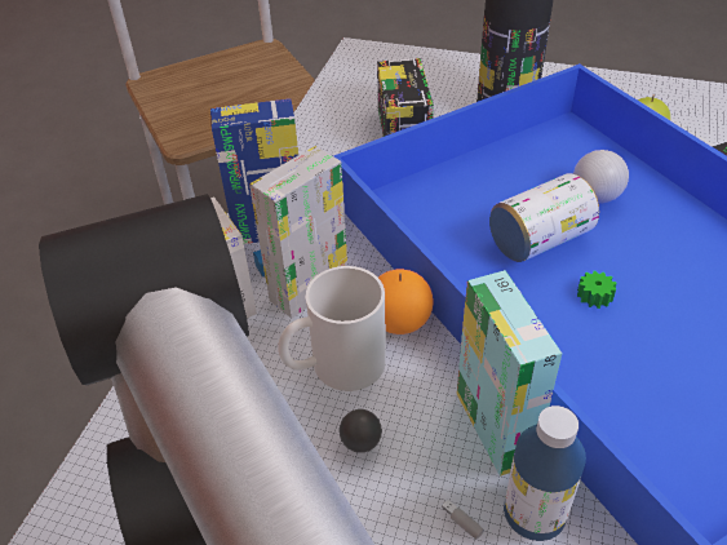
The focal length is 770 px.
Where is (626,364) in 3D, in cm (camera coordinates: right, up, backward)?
(27.4, -9.6, -80.4)

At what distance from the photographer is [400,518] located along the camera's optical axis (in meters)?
0.69

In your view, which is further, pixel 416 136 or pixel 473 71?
pixel 473 71

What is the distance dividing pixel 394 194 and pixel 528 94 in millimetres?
241

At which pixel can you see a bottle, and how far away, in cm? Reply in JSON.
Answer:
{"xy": [545, 475], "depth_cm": 60.5}

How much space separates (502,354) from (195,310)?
28.8 centimetres

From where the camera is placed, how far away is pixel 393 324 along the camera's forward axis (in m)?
0.81

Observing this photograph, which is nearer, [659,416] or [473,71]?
[659,416]

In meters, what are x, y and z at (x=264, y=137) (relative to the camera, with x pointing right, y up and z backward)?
(-0.111, 0.150, -0.851)

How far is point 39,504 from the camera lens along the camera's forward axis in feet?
2.33

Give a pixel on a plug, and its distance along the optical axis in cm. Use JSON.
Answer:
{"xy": [462, 519], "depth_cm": 67.9}

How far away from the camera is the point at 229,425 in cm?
39.8

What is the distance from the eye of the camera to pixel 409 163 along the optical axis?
1026 mm

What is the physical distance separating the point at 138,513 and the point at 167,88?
65.60 inches

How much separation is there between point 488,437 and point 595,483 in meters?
0.10

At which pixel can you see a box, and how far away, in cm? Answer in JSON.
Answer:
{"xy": [251, 153], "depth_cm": 86.3}

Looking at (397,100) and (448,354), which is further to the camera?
(397,100)

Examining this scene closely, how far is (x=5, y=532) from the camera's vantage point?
5.243 ft

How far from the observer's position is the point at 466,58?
49.50 inches

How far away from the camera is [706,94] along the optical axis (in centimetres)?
115.9

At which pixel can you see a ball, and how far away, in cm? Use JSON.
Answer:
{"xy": [360, 430], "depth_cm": 71.5}
